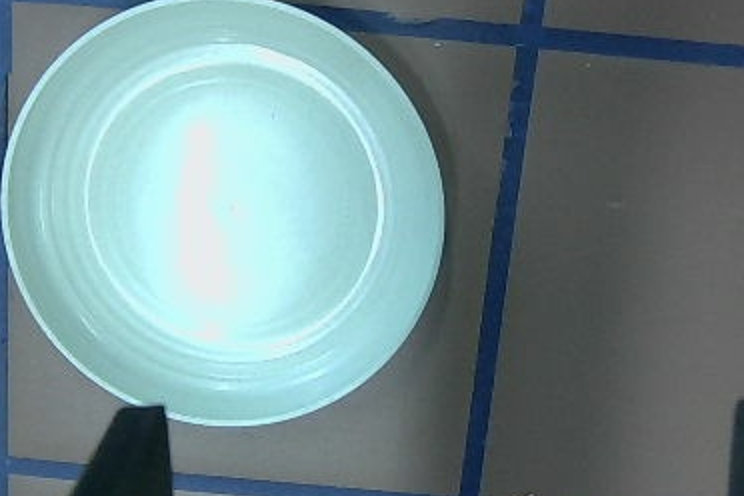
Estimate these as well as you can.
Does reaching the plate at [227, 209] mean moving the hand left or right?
My answer: left.
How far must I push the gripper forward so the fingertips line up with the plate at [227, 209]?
27.3 centimetres more.
